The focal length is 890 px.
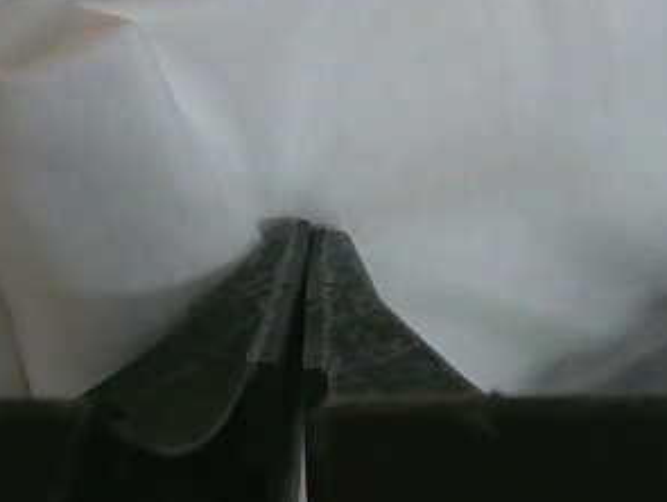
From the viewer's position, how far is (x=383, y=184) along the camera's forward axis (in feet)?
0.488

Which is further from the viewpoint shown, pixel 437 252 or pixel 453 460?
pixel 437 252

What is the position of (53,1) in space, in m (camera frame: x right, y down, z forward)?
(-0.035, -0.031, 0.108)

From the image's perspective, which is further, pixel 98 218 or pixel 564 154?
pixel 564 154

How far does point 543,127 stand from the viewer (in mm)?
161

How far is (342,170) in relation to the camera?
14.3 centimetres

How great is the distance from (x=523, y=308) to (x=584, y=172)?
0.029 m

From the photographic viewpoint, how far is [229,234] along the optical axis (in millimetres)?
122

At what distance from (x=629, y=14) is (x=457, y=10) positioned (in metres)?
0.040

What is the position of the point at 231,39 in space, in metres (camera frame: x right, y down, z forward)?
(-0.014, -0.029, 0.119)

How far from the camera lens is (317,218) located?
0.470 feet

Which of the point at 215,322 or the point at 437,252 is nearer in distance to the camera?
the point at 215,322

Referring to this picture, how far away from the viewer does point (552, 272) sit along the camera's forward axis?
17.8 centimetres

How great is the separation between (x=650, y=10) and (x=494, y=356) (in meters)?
0.073

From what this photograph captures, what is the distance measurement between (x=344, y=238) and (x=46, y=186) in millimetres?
49

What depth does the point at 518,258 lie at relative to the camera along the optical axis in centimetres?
17.1

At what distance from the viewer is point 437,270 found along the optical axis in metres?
0.162
